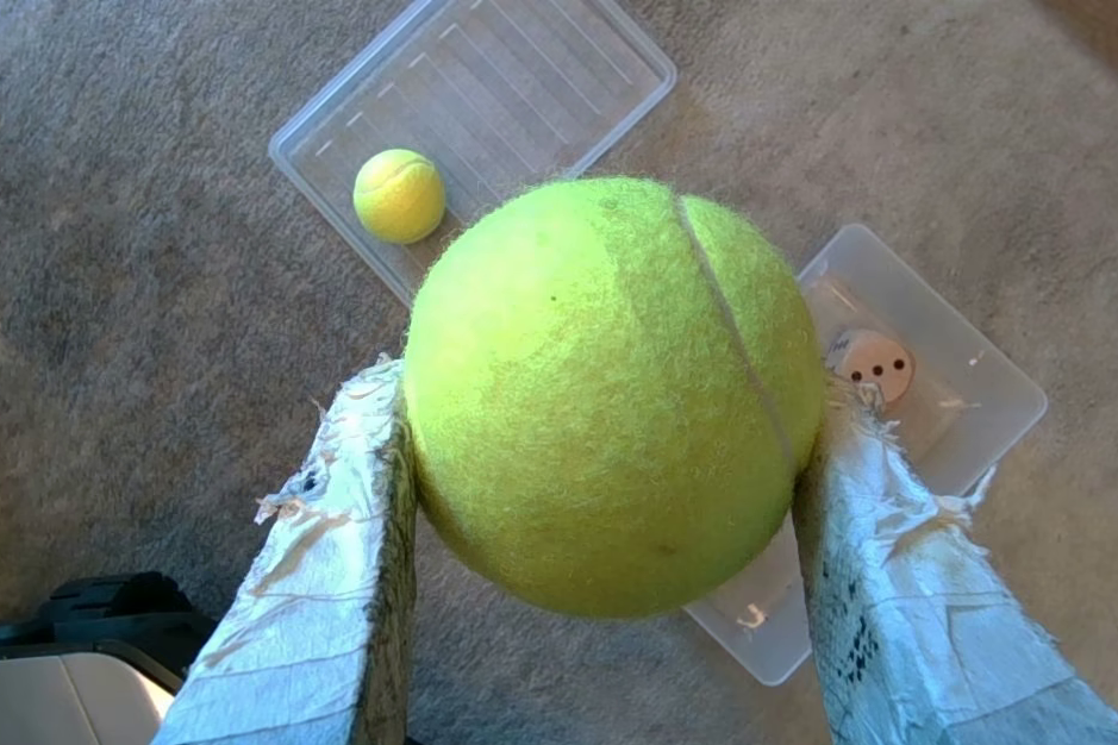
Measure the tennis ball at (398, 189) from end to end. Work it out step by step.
Real span ≈ 6.5 cm
Edge pixels: (398, 149), (398, 243)
Apparent span = 243 - 149 = 94 px
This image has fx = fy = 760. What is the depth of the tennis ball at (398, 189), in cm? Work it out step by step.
Distance from the camera = focal length · real span / apparent span = 760 · 6.5 / 94 = 52.6 cm
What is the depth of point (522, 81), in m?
0.582
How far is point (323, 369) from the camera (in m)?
0.593
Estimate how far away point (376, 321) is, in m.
0.591
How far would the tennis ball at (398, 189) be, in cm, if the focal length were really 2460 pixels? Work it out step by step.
Distance from the camera = focal length · real span / apparent span = 2460 · 6.5 / 94 = 170.1 cm
